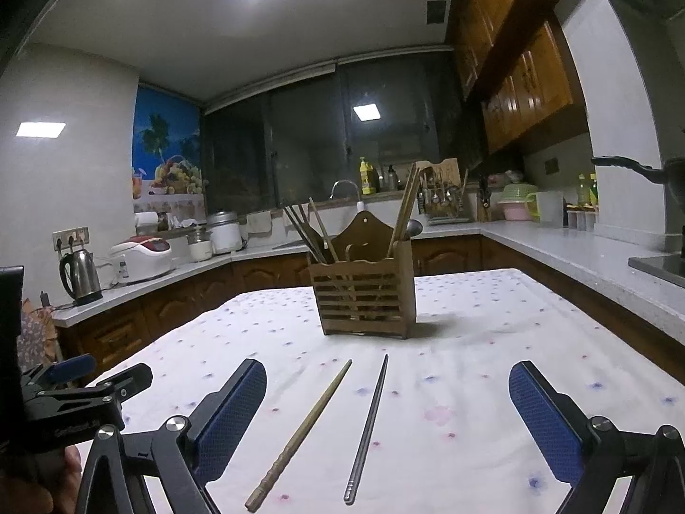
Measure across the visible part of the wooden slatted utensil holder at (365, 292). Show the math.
Real size ≈ 18.9 cm
Edges: (357, 214), (365, 333)
Size in the image = √((365 - 357)² + (333 - 214)²) = 119 px
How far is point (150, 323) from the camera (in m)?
0.94
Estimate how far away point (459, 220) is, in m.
1.77
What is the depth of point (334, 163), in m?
2.11
